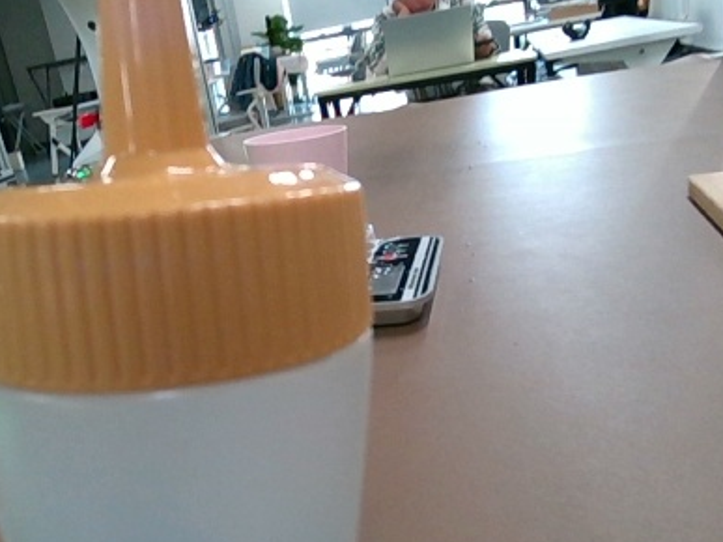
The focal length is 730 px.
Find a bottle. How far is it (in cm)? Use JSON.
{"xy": [165, 314], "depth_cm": 7.1}
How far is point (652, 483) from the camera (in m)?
0.280
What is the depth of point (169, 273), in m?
0.071
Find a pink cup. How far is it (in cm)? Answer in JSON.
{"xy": [301, 142], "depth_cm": 49.3}
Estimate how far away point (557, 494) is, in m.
0.284
